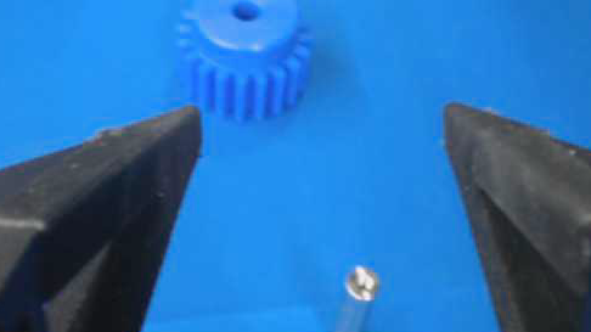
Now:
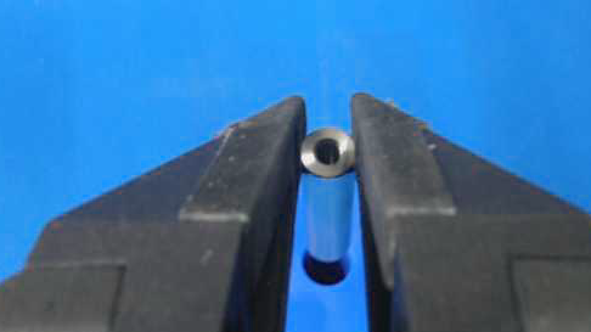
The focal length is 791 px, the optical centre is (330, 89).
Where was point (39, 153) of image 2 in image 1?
out of view
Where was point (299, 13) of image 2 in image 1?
out of view
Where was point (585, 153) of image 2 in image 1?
[423, 1]
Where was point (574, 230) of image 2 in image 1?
on the gripper
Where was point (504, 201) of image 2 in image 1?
on the gripper
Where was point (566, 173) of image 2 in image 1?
[409, 10]
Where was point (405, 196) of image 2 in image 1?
on the gripper
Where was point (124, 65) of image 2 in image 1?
out of view
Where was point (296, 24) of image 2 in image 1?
out of view
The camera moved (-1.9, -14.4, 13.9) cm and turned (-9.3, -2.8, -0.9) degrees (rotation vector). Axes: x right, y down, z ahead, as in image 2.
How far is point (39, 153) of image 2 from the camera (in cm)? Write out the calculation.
In image 1: out of view, so can't triangulate
Estimated depth ≈ 27.3 cm
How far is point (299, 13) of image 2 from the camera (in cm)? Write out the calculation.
In image 1: out of view, so can't triangulate
Estimated depth ≈ 31.4 cm
